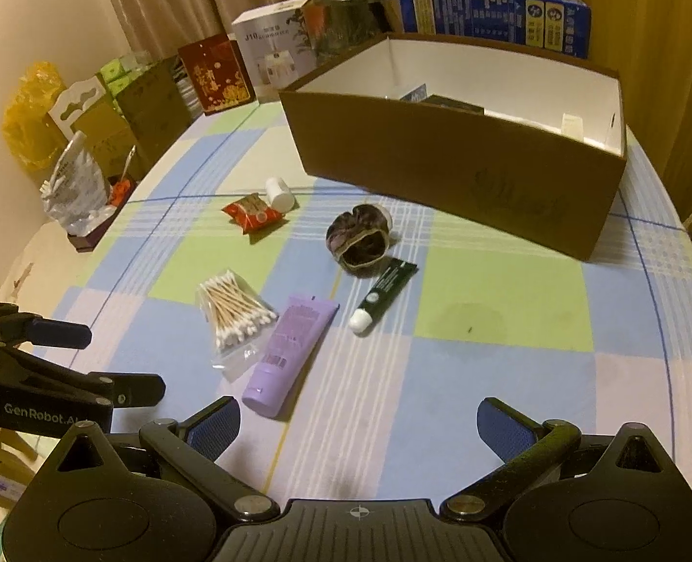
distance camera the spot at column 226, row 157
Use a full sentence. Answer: From the viewpoint of this photo, the spot at column 226, row 157 is 20.5 inches away.
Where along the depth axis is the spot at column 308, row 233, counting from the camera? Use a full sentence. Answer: The depth of the spot at column 308, row 233 is 14.7 inches.
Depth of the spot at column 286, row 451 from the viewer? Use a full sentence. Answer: Judging by eye, the spot at column 286, row 451 is 9.2 inches from the camera.
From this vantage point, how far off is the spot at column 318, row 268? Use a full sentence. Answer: The spot at column 318, row 268 appears at a camera distance of 13.4 inches.
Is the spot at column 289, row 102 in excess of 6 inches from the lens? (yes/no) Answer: Yes
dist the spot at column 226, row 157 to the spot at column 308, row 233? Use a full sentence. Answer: The spot at column 226, row 157 and the spot at column 308, row 233 are 9.9 inches apart.
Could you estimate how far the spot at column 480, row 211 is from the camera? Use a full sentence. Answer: The estimated depth of the spot at column 480, row 211 from the camera is 12.8 inches.
